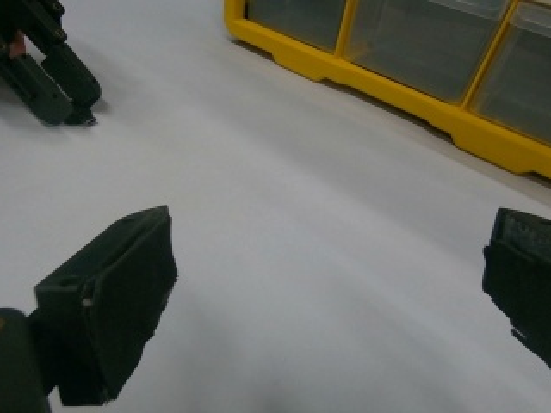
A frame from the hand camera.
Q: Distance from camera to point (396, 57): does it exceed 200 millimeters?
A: yes
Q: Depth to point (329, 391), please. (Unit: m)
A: 0.143 meters
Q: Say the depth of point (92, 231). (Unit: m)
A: 0.188 meters
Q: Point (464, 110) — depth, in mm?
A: 288 millimeters
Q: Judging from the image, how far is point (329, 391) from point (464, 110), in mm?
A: 243 millimeters
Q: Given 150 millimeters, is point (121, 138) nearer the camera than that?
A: no
